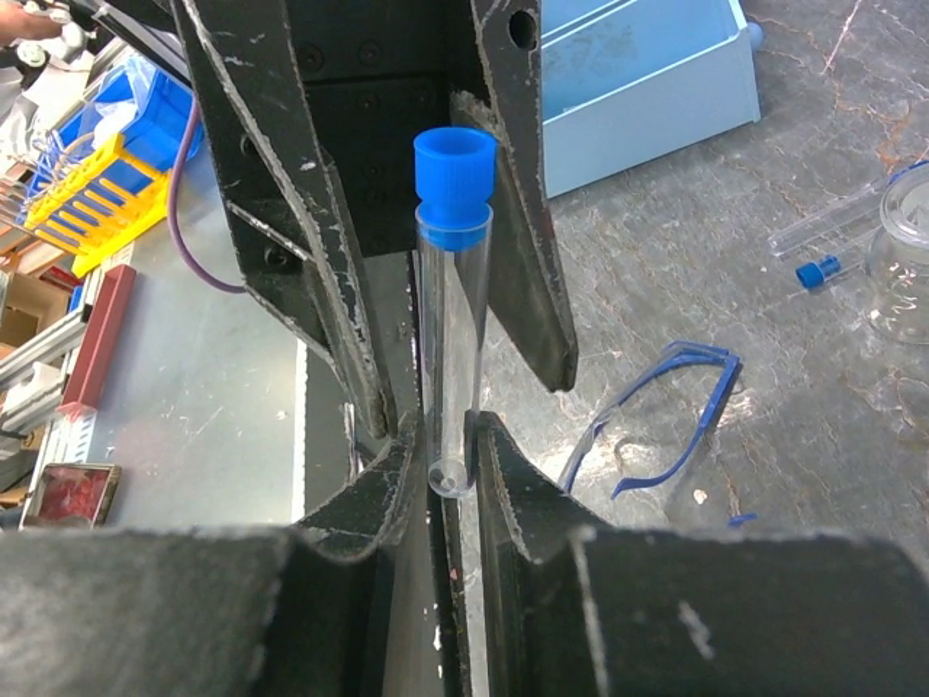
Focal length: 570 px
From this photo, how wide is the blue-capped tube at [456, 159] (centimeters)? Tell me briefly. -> The real width of the blue-capped tube at [456, 159] is roughly 1.2 centimeters.
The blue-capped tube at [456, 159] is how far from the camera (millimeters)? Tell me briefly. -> The camera is separated from the blue-capped tube at [456, 159] by 83 millimeters.
